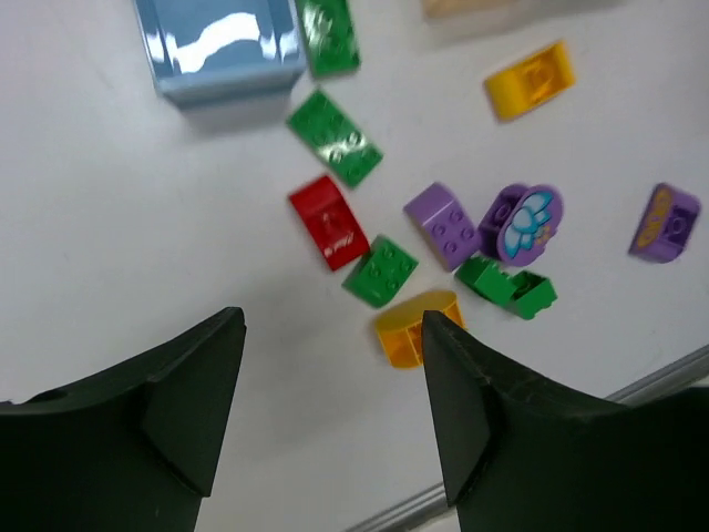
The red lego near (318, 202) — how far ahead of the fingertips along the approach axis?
13.1 centimeters
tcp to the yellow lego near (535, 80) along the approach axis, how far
21.7 centimeters
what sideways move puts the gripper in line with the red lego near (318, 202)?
left 1.4 centimeters
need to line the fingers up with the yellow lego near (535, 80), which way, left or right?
right
